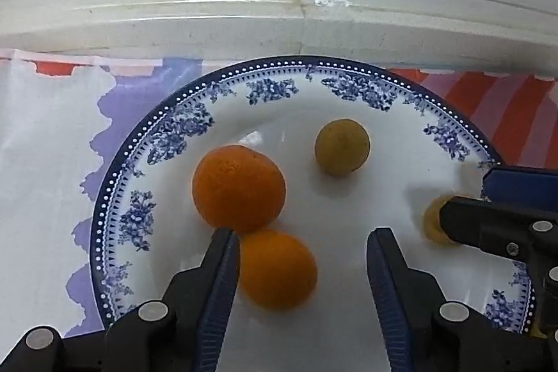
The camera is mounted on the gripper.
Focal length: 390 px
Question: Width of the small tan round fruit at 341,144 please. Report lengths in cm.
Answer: around 3 centimetres

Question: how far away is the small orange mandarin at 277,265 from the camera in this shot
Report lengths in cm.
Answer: around 15 centimetres

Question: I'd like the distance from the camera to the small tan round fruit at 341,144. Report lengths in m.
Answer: around 0.19 metres

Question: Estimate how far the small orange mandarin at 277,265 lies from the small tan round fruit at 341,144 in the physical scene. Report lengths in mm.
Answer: around 70 millimetres

